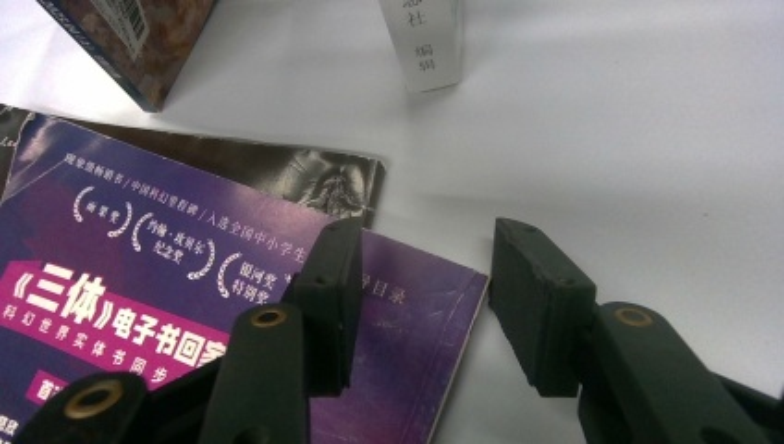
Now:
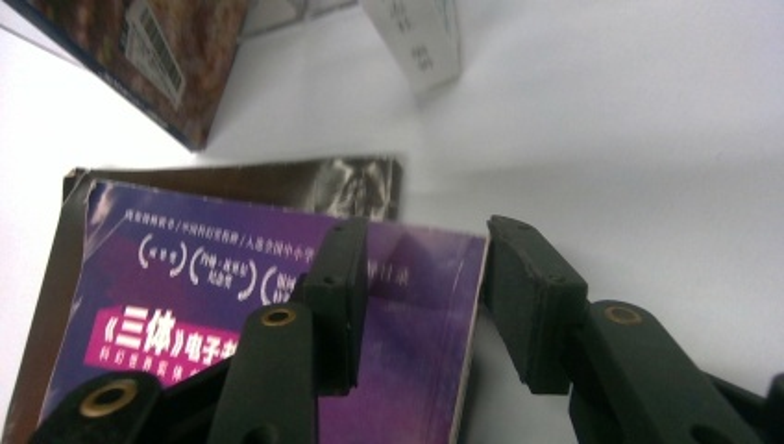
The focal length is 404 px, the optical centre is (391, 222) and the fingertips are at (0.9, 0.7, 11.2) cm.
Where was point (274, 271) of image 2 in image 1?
[239, 255]
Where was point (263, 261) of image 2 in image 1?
[224, 241]
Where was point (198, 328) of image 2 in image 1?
[133, 302]
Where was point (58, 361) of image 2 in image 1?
out of view
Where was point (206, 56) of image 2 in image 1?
[177, 6]
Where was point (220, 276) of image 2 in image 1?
[170, 248]
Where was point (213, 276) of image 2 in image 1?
[161, 246]
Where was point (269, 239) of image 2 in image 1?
[236, 220]
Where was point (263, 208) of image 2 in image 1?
[231, 183]
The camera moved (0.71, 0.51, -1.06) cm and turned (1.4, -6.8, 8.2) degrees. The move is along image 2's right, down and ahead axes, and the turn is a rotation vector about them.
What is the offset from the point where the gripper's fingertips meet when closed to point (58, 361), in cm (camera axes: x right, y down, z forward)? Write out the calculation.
Same point in image 1: out of view, so can't triangulate
Depth by eye ≈ 17.9 cm
Right of the camera ≈ -15.0 cm
Down from the camera ≈ 6.2 cm
Offset = (right, down, depth) - fingertips = (-15.0, 6.2, 17.9) - (0.9, 0.7, 11.2) = (-15.9, 5.5, 6.7) cm
If I closed now, would that point be between the fingertips? no
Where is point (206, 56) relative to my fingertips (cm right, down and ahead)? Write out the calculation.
Same point in image 1: (177, 6)
Lens distortion: small
Without the rotation = (177, 6) rotated by (-1.4, 6.8, -8.2) degrees = (212, 57)
Shift in x = 212 - 206 = 6 px, too small to triangulate
Depth by eye ≈ 18.6 cm
Right of the camera = (x - centre x) * depth / focal length = (206 - 391) * 18.6 / 404 = -8.5 cm
Down from the camera = (y - centre y) * depth / focal length = (56 - 222) * 18.6 / 404 = -7.6 cm
Offset = (right, down, depth) - fingertips = (-8.5, -7.6, 18.6) - (0.9, 0.7, 11.2) = (-9.4, -8.3, 7.4) cm
If I closed now, would that point be between the fingertips? no
